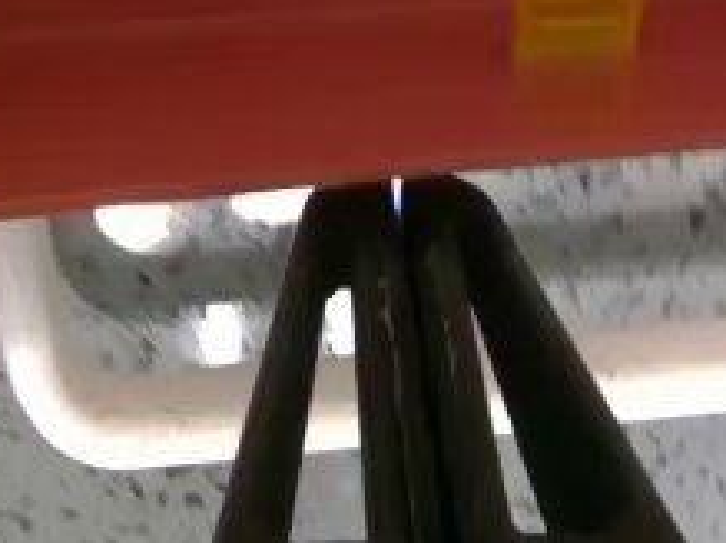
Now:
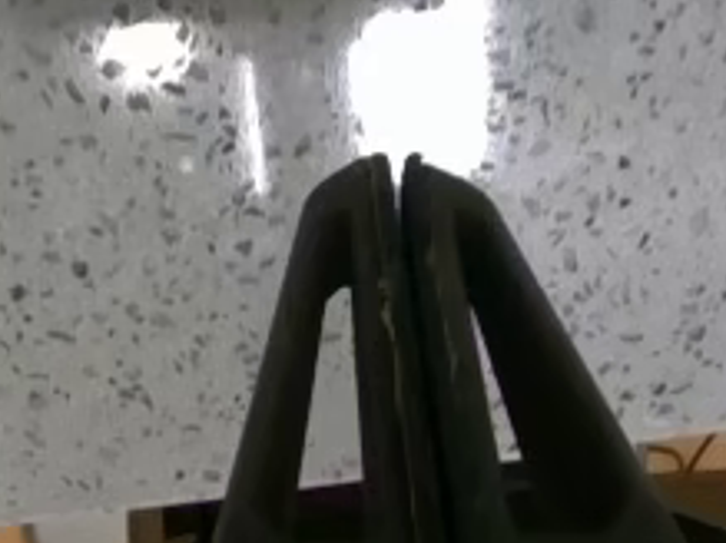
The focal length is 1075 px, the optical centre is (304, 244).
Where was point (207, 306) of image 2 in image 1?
out of view
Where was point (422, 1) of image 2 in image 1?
hidden
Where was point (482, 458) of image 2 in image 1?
on the gripper
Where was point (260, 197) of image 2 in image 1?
out of view
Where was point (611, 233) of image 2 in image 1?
out of view
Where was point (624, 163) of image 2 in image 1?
out of view
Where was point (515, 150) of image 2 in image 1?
out of view
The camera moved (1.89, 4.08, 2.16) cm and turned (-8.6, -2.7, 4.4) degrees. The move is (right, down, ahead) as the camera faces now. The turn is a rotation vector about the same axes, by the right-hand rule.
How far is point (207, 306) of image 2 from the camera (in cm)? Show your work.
In image 1: out of view, so can't triangulate
Estimated depth ≈ 19.6 cm
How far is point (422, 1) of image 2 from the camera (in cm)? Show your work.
In image 1: hidden, so can't triangulate
Estimated depth ≈ 17.1 cm
